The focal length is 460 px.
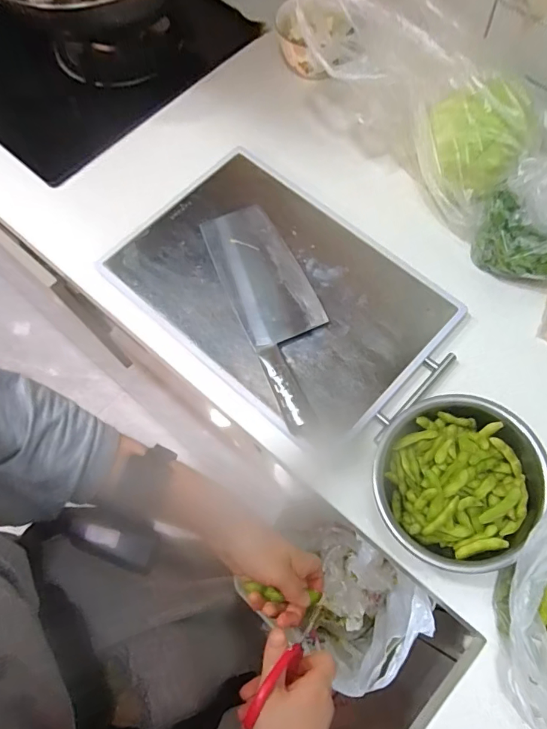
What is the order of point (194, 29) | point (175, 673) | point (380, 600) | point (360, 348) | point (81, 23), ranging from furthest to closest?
1. point (194, 29)
2. point (81, 23)
3. point (380, 600)
4. point (360, 348)
5. point (175, 673)

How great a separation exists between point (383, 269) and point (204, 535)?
0.408 m

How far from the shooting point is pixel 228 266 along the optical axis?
2.111ft

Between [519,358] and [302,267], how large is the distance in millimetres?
309

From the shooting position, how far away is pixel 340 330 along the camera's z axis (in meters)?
0.584

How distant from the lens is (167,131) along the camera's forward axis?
804 mm

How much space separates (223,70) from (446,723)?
0.974 metres

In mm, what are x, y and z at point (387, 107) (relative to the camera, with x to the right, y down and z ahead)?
(158, -335, 655)

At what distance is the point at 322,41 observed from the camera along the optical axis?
74.2 cm

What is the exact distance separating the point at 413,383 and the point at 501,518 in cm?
18.9

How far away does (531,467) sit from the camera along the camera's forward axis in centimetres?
46.6

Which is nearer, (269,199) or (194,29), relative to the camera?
(269,199)

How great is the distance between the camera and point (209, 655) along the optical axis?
412 millimetres

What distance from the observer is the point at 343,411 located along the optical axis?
0.538 m

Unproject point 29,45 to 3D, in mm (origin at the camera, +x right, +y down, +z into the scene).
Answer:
(-406, -531, 923)

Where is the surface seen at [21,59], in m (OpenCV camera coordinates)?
(-0.424, -0.513, 0.932)

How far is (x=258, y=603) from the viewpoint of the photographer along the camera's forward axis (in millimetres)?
404

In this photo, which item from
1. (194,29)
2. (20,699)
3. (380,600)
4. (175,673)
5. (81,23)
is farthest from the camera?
(194,29)

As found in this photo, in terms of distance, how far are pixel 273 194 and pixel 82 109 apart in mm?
384

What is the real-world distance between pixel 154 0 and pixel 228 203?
0.292m

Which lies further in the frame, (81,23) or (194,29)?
(194,29)

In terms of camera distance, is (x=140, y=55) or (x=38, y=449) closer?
(x=38, y=449)

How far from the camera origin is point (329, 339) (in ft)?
1.903
